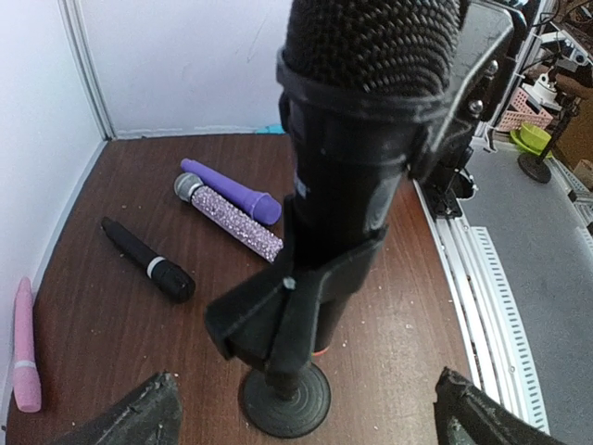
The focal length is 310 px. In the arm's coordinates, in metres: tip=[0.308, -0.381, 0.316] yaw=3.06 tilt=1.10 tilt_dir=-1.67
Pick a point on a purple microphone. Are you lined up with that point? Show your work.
Purple microphone: at (252, 234)
Spot straight below the gripper: (299, 429)
Offset right in the image ~ -0.075 m
Offset up in the image ~ 0.271 m
Image right, in the arm's axes = (cos(yaw), sin(yaw)) = (cos(3.06), sin(3.06)) = (-0.997, 0.082)
Image up, in the arm's axes = (-sin(yaw), cos(yaw)) = (-0.082, -0.997)
Move = offset right * image right + offset up * image up = -0.075 * (-0.997, 0.082) + 0.271 * (-0.082, -0.997) = (0.053, -0.276) m
Target = tip + move = (0.308, -0.381) + (0.053, -0.276) = (0.361, -0.657) m
Length of the move = sqrt(0.053**2 + (-0.276)**2) = 0.281 m
Lined up (within 0.02 m)? 0.281 >= 0.02, so no
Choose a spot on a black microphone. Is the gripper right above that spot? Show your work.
Black microphone: at (363, 69)
Spot straight below the gripper: (299, 429)
Offset right in the image ~ 0.010 m
Offset up in the image ~ 0.055 m
Image right, in the arm's axes = (cos(yaw), sin(yaw)) = (cos(3.06), sin(3.06)) = (-0.997, 0.082)
Image up, in the arm's axes = (-sin(yaw), cos(yaw)) = (-0.082, -0.997)
Move = offset right * image right + offset up * image up = 0.010 * (-0.997, 0.082) + 0.055 * (-0.082, -0.997) = (-0.014, -0.054) m
Target = tip + move = (0.308, -0.381) + (-0.014, -0.054) = (0.294, -0.435) m
Length of the move = sqrt((-0.014)**2 + (-0.054)**2) = 0.056 m
Lined up (within 0.02 m)? 0.056 >= 0.02, so no
